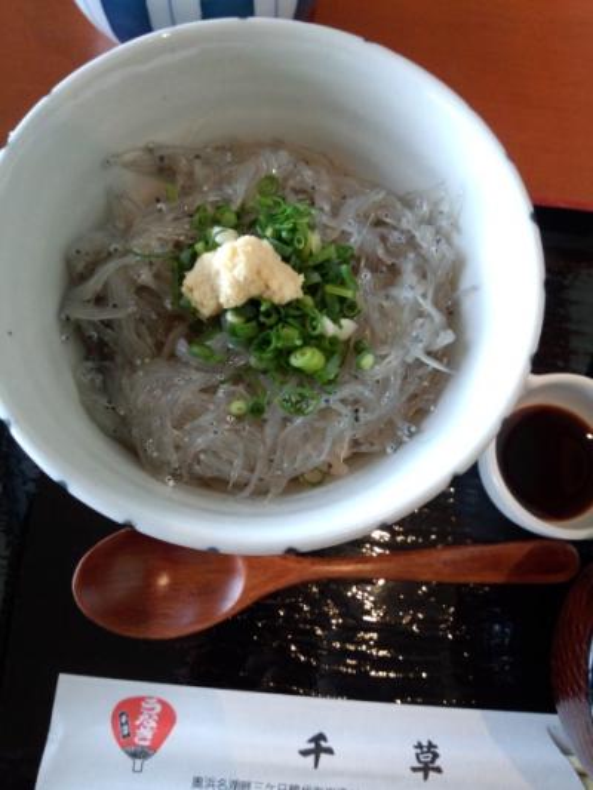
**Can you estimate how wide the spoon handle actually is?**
Probably around 1.3 centimeters.

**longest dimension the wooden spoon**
17.9 centimeters or so.

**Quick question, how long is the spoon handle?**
It's 9.8 centimeters long.

